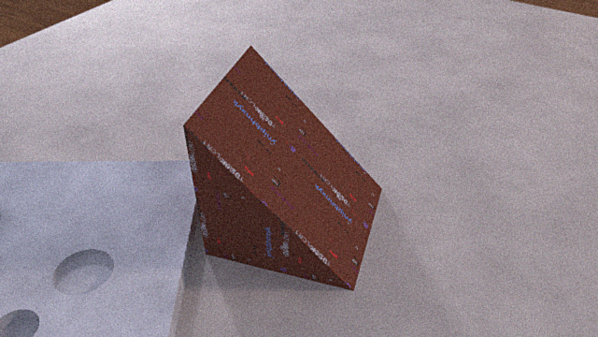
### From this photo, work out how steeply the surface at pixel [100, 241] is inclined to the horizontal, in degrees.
0

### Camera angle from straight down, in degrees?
50

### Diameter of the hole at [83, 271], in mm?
42

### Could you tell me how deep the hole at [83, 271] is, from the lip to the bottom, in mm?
6

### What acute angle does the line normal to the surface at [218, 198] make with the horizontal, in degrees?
0

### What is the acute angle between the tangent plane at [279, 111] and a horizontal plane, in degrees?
46

